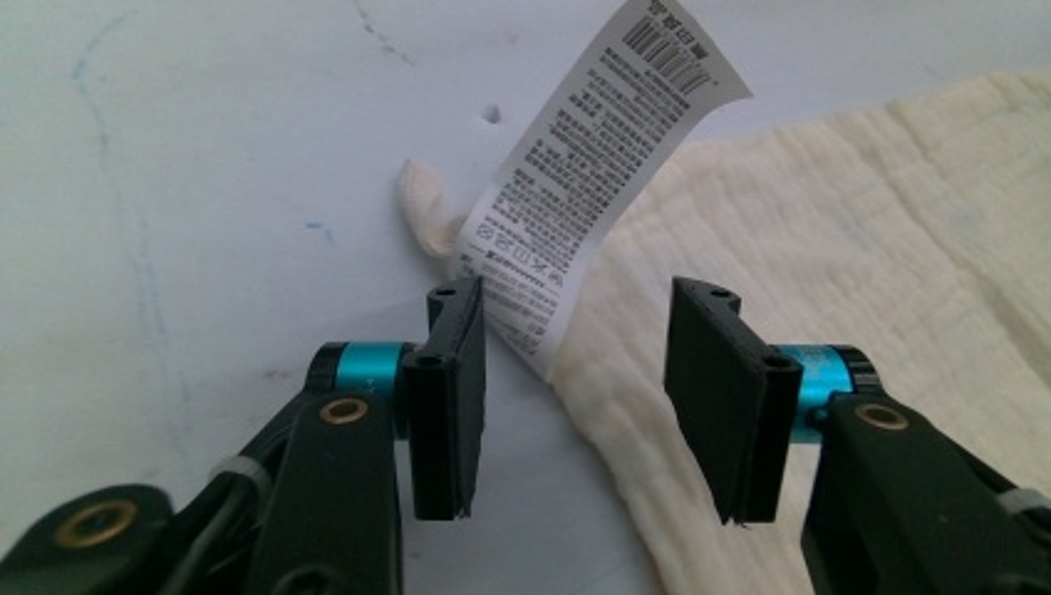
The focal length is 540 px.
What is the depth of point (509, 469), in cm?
11.1
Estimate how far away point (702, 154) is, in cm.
16.5
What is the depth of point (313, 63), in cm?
14.6
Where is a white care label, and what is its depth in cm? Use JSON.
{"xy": [650, 78], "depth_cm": 11.0}
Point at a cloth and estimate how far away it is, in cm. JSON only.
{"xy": [863, 216], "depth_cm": 17.0}
